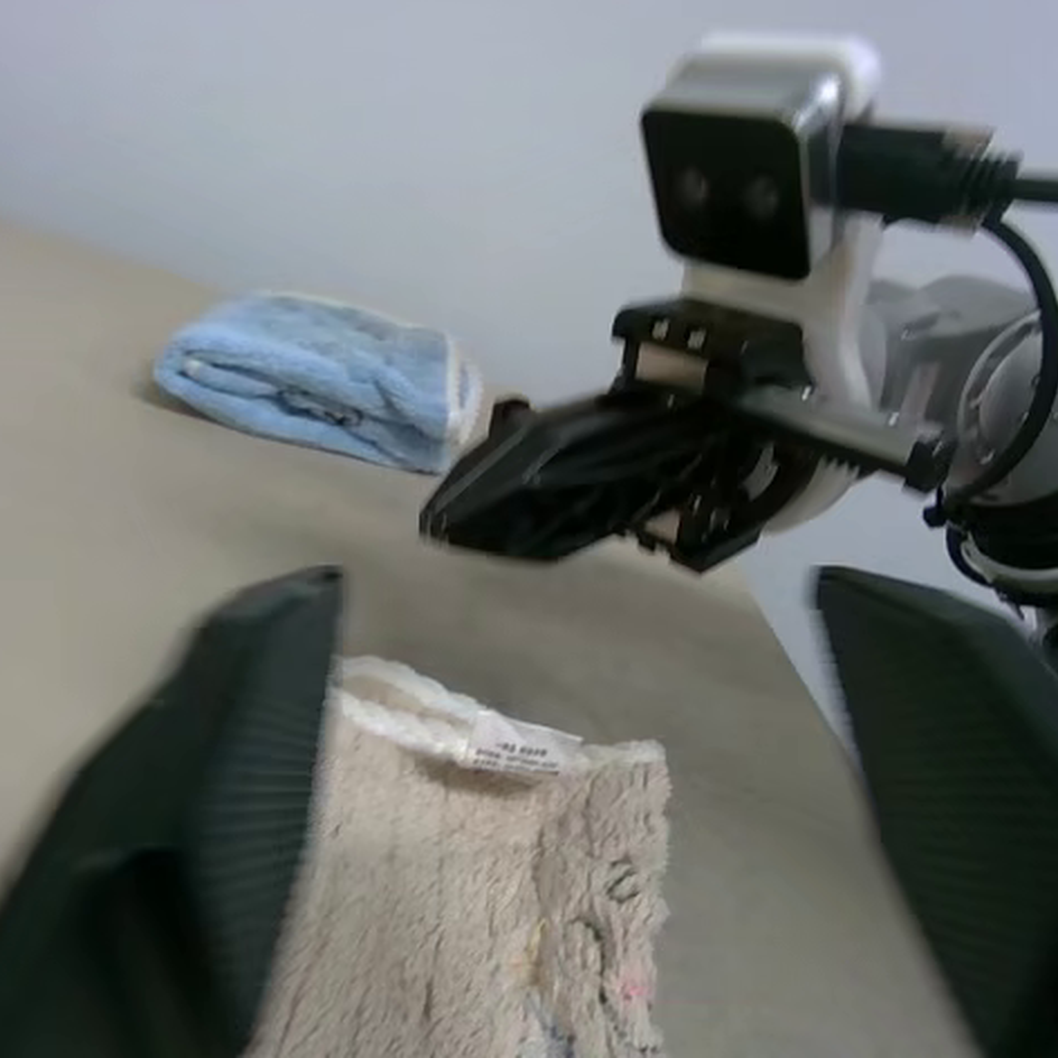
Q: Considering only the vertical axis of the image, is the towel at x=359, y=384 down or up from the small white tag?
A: Up
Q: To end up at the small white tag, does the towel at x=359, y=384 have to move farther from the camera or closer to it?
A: Closer
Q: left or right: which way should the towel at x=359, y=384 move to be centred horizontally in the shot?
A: Right
